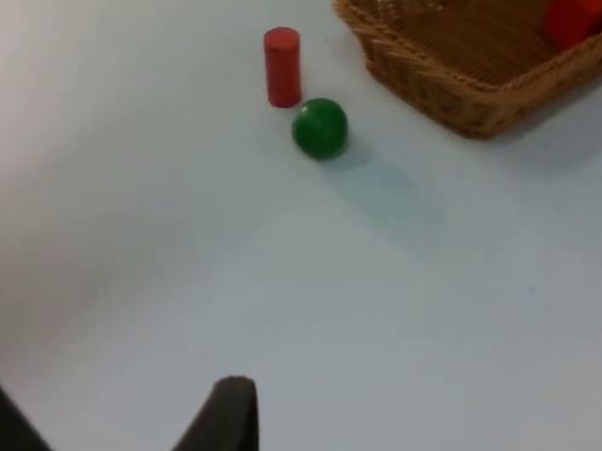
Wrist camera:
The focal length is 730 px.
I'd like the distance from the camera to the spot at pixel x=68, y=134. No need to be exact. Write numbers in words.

Sixty centimetres

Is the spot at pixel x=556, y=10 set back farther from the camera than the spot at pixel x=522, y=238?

Yes

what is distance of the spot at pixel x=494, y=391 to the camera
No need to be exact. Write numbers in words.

Forty-three centimetres

